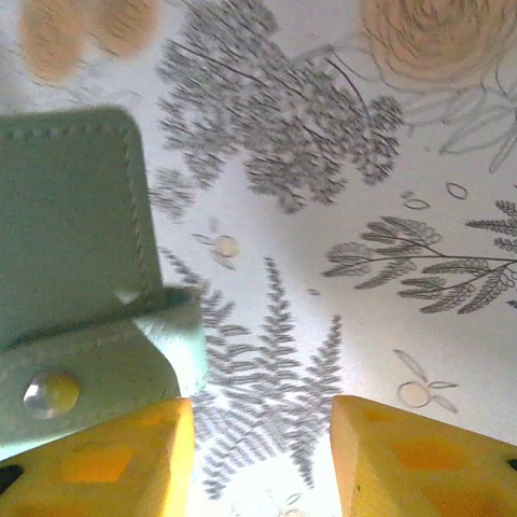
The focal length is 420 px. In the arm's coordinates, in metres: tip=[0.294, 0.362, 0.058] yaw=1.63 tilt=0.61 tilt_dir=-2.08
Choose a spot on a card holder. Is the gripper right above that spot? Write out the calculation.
Card holder: pixel (17, 248)
Going straight down, the gripper lands at: (331, 357)
Offset right in the image: about -0.036 m
Offset up in the image: about 0.039 m
Image right, in the arm's axes = (cos(yaw), sin(yaw)) = (cos(1.63), sin(1.63)) = (-0.059, 0.998)
Image up, in the arm's axes = (-sin(yaw), cos(yaw)) = (-0.998, -0.059)
Move = offset right * image right + offset up * image up = -0.036 * (-0.059, 0.998) + 0.039 * (-0.998, -0.059) = (-0.037, -0.038) m
New position = tip + move = (0.294, 0.362) + (-0.037, -0.038) = (0.257, 0.324) m
Distance to move = sqrt((-0.037)^2 + (-0.038)^2) = 0.053 m
Lined up (within 0.02 m)? 0.053 >= 0.02, so no
